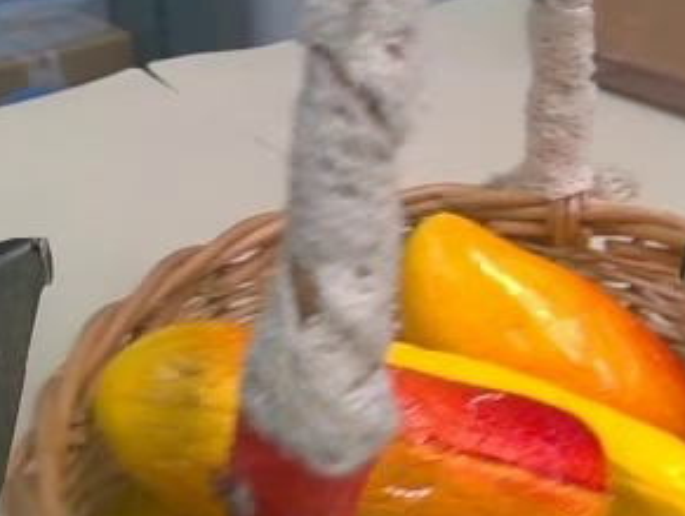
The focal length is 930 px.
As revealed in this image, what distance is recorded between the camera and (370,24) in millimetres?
99

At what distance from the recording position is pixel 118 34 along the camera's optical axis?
1164mm

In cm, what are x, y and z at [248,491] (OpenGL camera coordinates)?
(-1.1, -2.6, -10.5)

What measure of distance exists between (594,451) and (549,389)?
0.033 m

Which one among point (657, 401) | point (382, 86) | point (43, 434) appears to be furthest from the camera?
point (657, 401)

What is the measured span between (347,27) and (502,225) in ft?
0.624

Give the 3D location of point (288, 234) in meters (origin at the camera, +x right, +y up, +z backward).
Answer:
(-0.006, 0.003, -0.106)

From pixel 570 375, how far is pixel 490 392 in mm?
44

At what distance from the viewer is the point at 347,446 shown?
0.102 metres

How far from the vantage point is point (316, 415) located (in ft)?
0.332

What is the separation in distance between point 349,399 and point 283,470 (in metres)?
0.011

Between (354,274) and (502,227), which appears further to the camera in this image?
(502,227)

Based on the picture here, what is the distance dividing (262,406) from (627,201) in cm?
20.3

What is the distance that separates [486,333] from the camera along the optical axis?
25.2 cm

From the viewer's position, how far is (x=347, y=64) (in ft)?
0.325

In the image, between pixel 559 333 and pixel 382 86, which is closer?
pixel 382 86

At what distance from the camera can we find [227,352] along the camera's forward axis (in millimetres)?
204

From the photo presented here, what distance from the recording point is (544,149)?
10.64 inches

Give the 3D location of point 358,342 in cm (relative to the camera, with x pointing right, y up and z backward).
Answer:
(0.2, -0.9, -10.3)

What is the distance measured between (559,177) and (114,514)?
15.3 centimetres

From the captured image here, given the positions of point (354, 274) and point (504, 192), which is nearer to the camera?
point (354, 274)

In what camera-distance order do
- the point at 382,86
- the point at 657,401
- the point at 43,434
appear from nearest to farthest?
1. the point at 382,86
2. the point at 43,434
3. the point at 657,401

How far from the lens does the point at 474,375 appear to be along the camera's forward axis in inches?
9.30
